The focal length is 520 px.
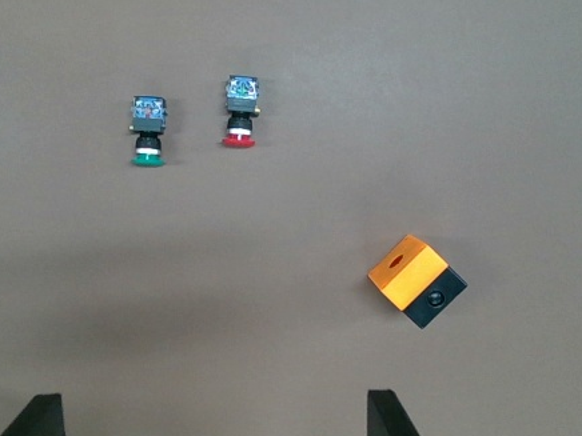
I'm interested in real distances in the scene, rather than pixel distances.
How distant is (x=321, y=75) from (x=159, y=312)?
0.349 meters

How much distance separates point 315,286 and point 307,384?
130mm

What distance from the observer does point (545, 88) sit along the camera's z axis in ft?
2.043

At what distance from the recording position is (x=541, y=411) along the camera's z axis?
683 millimetres

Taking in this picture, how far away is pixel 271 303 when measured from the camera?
0.642 metres

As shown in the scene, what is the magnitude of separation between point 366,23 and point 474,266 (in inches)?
12.54

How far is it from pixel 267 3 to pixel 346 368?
1.488 feet

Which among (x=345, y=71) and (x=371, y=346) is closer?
(x=345, y=71)

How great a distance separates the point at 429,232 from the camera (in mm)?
640

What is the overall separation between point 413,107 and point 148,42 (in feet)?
1.046

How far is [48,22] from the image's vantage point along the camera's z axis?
1.897ft

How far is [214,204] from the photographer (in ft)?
2.036

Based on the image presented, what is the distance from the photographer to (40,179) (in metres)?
0.604

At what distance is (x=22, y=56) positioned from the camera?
1.910 feet

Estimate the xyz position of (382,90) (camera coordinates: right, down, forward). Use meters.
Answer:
(0.106, -0.150, 0.612)

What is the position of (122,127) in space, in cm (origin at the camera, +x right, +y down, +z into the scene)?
(-20.2, -10.9, 60.1)

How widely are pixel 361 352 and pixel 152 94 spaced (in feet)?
1.337

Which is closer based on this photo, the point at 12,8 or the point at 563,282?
the point at 12,8

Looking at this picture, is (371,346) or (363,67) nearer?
(363,67)

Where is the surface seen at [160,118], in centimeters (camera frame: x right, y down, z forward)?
(-14.8, -11.4, 57.6)

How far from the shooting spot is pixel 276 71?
602 mm
